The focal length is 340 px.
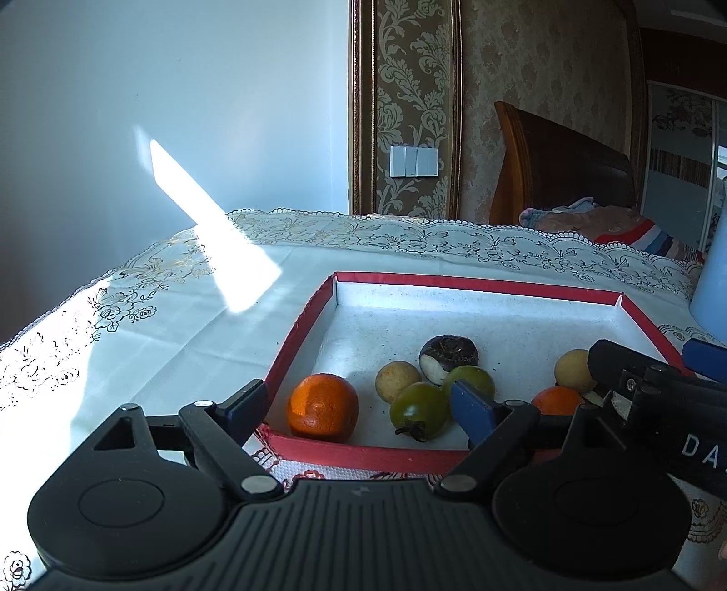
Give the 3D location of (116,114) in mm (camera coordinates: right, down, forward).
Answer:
(-569, -442, 555)

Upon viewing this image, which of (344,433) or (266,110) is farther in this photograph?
(266,110)

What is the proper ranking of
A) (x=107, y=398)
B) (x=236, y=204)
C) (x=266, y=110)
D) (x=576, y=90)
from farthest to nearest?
(x=576, y=90), (x=236, y=204), (x=266, y=110), (x=107, y=398)

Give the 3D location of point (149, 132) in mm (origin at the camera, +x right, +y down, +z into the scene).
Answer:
(-495, -404, 619)

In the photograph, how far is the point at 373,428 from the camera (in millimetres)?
198

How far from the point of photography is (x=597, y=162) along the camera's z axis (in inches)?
57.41

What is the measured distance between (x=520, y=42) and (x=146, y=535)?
1639mm

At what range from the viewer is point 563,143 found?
123.1 centimetres

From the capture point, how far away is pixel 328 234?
1.812ft

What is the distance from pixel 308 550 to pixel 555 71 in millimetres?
1863

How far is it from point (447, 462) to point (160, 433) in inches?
5.03

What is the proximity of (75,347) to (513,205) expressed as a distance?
1.293 metres

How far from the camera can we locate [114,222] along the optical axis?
661 millimetres

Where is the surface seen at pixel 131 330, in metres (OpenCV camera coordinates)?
(-0.227, 0.027, 0.285)

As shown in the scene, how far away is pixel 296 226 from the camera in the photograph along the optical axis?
1.979 ft

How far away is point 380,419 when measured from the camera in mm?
205

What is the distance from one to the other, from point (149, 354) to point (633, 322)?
0.461 meters

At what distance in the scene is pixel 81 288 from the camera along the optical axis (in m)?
0.372

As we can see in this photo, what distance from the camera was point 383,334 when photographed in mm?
289

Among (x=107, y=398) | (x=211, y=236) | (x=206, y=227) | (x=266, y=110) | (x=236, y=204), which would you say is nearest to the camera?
(x=107, y=398)

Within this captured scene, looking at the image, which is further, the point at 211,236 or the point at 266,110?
the point at 266,110

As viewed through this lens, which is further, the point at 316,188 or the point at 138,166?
the point at 316,188

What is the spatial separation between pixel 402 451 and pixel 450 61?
110.4 centimetres
